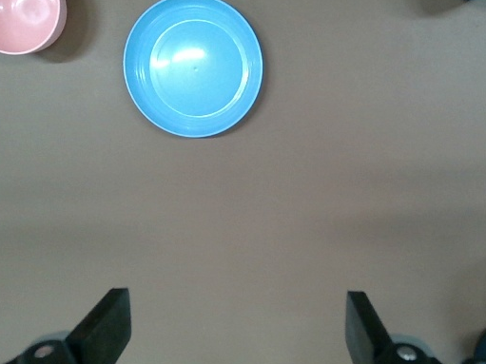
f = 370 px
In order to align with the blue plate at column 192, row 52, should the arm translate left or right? left
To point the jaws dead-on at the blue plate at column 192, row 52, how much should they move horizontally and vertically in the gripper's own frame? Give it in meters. left: 0.092, up: 0.180
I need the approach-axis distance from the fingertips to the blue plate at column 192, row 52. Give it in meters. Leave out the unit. 0.397
